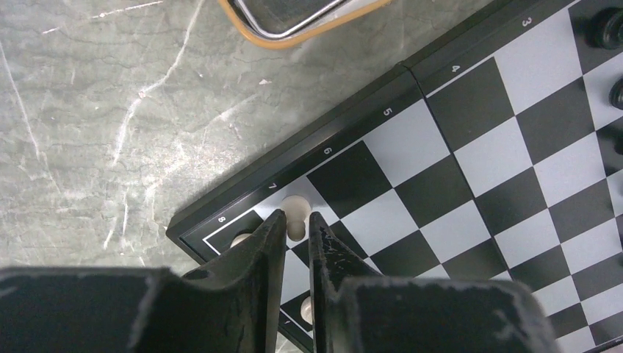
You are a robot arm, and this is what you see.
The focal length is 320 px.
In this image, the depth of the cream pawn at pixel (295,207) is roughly 15.3 cm.
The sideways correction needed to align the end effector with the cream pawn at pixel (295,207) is 0.1 cm to the left.
